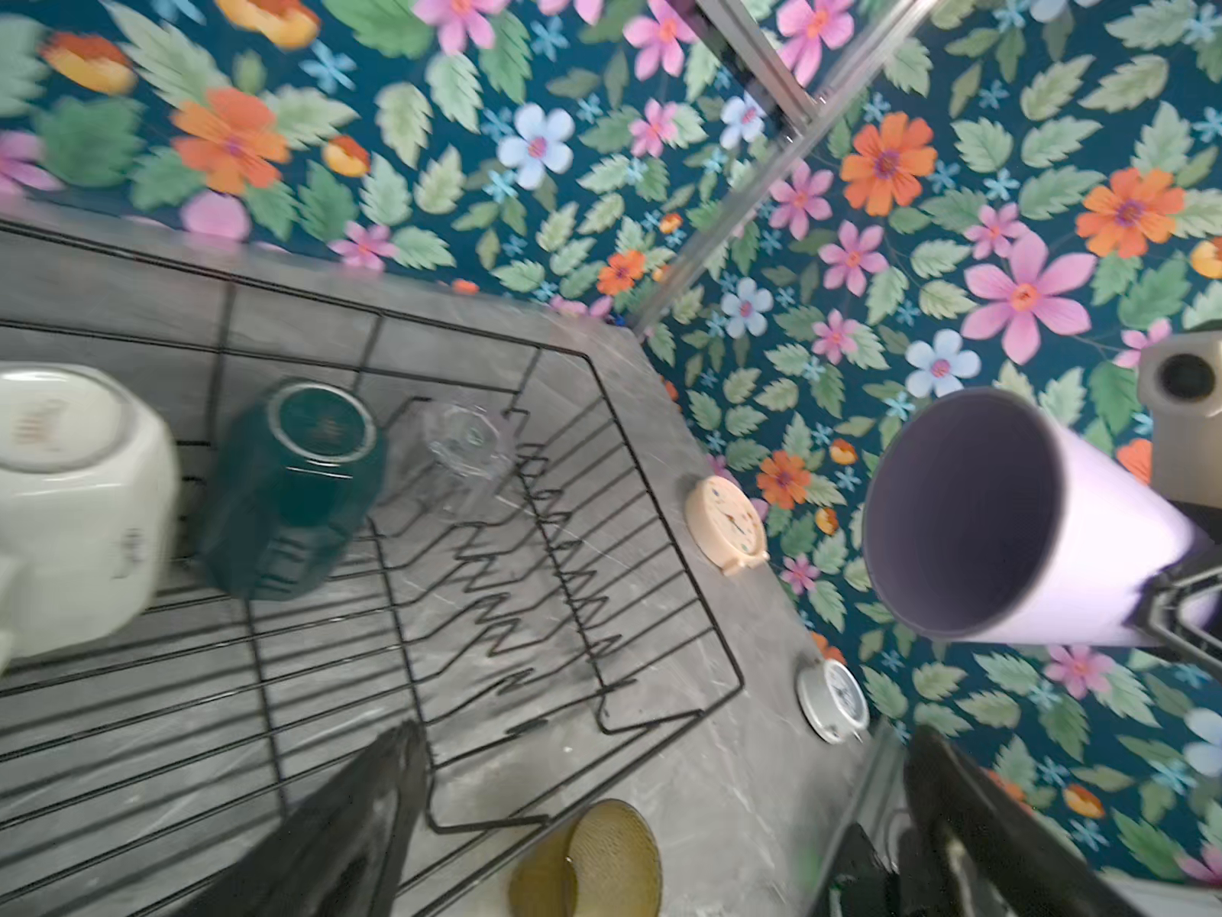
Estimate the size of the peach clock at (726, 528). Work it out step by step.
Actual size ≈ 12.7 cm
Opposite edges: (701, 479), (746, 568)
Size in the image = √((746 - 701)² + (568 - 479)²) = 100 px
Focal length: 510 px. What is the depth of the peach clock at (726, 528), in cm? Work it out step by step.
Depth = focal length × actual size / size in the image = 510 × 12.7 / 100 = 64.8 cm
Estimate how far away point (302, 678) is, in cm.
31.4
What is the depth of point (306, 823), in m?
0.070
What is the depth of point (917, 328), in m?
0.705
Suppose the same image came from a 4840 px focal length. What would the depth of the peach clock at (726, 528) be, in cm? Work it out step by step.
Depth = focal length × actual size / size in the image = 4840 × 12.7 / 100 = 614.7 cm
